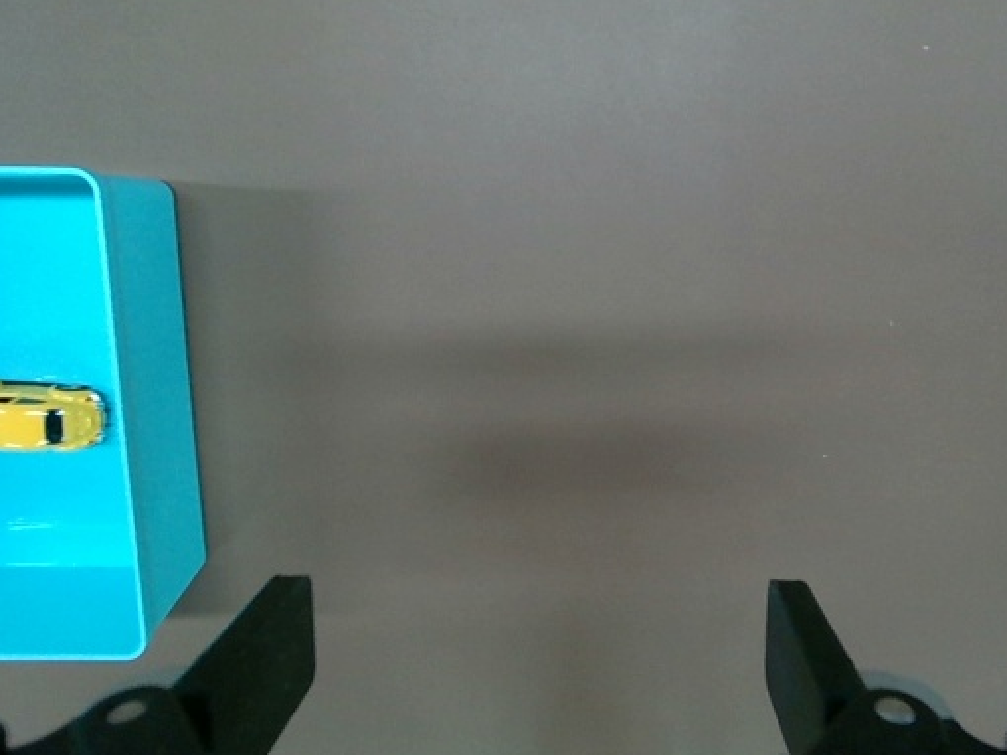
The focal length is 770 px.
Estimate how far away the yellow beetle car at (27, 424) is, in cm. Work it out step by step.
True span ≈ 5.0 cm
Edges: (25, 452), (31, 383)
Span in the image = √((31 - 25)² + (452 - 383)²) = 69 px
Depth = focal length · true span / span in the image = 770 · 5.0 / 69 = 55.8 cm
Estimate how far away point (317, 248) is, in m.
0.553
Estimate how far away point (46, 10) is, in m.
0.520
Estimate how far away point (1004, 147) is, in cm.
54.7
